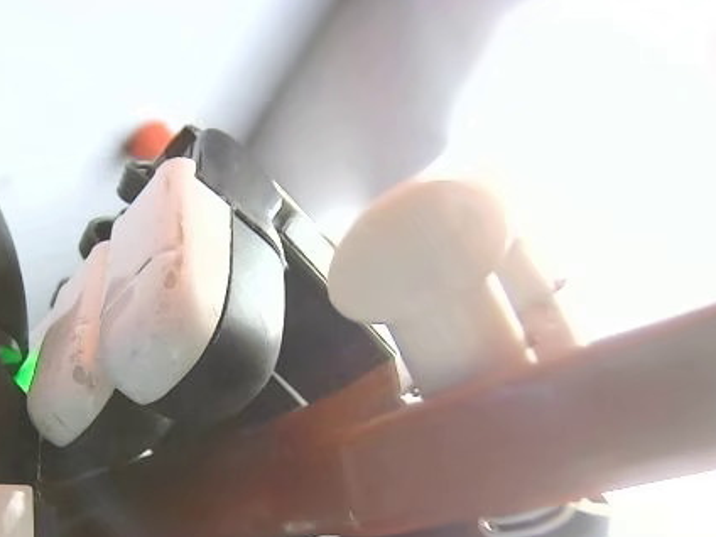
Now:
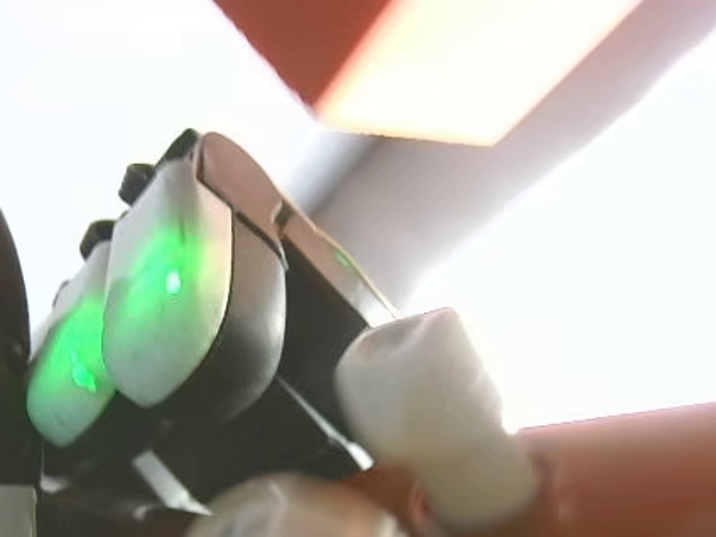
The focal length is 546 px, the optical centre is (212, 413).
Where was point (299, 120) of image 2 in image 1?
out of view
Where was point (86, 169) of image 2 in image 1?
out of view
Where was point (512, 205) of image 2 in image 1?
out of view
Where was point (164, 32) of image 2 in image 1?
out of view
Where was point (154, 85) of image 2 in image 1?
out of view
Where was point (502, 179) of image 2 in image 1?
out of view
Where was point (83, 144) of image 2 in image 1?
out of view
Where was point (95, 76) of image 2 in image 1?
out of view
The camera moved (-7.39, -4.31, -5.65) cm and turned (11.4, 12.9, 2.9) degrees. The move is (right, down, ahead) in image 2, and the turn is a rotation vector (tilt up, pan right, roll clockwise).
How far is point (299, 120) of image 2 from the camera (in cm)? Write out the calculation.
In image 1: out of view, so can't triangulate
Depth: about 30.0 cm
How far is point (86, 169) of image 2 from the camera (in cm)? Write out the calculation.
In image 1: out of view, so can't triangulate
Depth: about 22.1 cm
